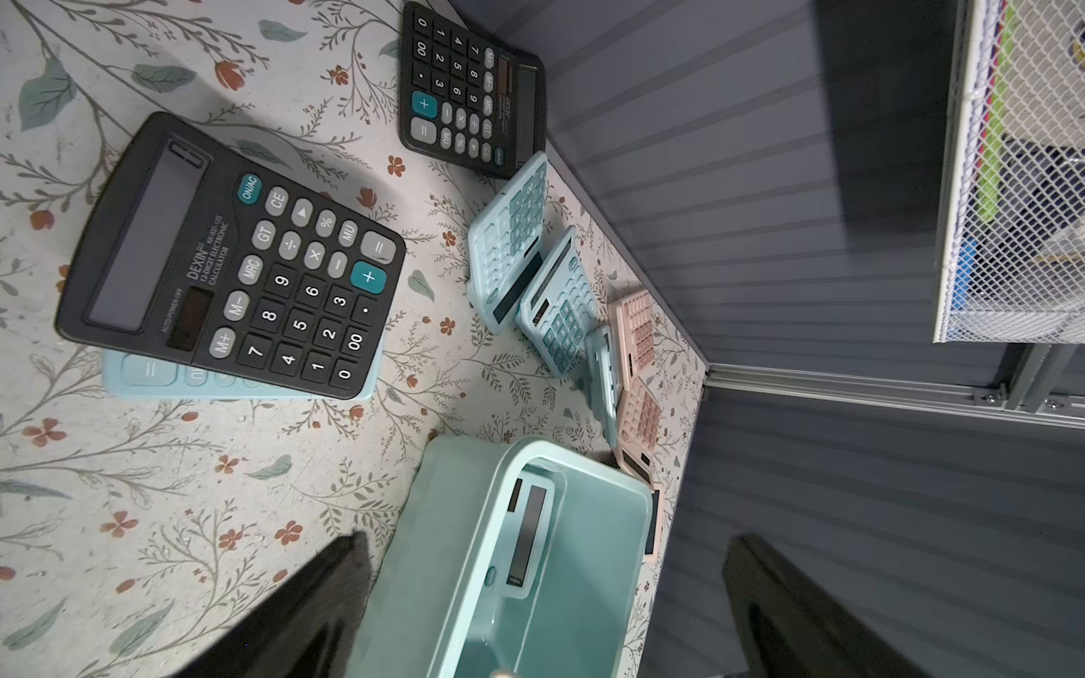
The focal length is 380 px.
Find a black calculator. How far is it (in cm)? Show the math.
Pixel: (235, 264)
Endpoints: (208, 370), (262, 166)
Span in pixels = sqrt((262 - 208)^2 + (370 - 166)^2) = 211 px
Actual span: about 11.7 cm
Depth = focal length * actual span / span in pixels = 380 * 11.7 / 211 = 21.1 cm
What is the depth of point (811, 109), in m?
0.35
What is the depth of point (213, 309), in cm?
21.8
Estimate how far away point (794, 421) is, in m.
0.75
